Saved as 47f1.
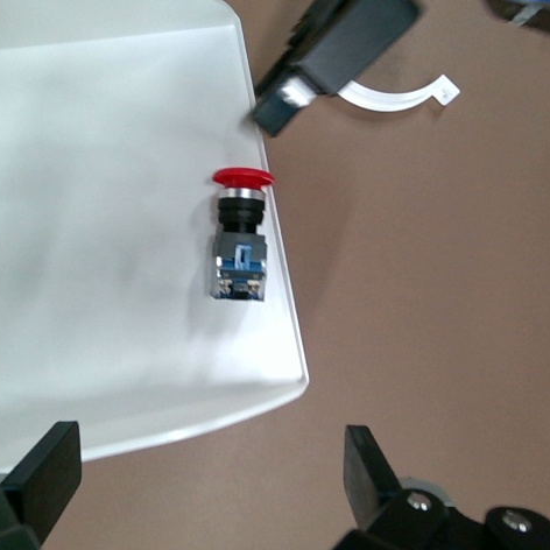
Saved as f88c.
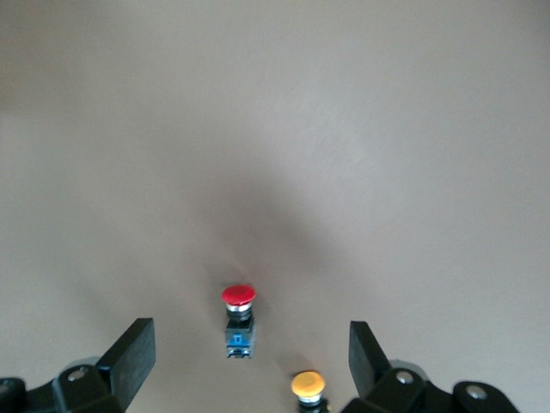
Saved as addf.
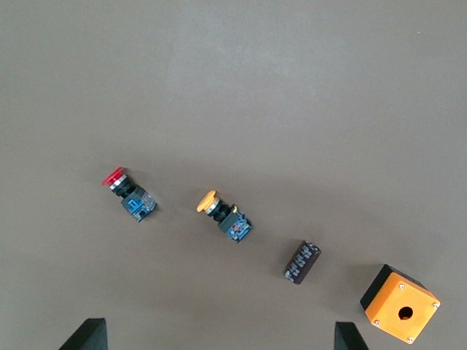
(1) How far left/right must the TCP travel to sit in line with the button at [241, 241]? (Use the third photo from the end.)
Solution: Right by 0.9 cm
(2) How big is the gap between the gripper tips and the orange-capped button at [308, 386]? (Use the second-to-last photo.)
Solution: Approximately 27.3 cm
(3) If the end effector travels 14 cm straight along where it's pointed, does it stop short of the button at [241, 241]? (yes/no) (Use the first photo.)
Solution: No
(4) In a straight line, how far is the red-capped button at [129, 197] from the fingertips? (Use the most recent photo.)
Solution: Approximately 42.0 cm
